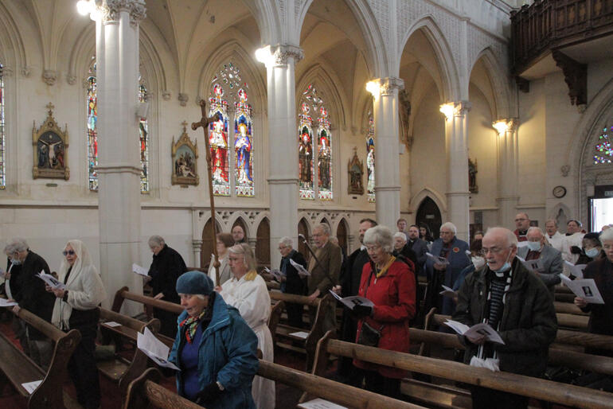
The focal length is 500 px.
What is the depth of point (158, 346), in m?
2.98
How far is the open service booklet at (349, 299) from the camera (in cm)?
339.8
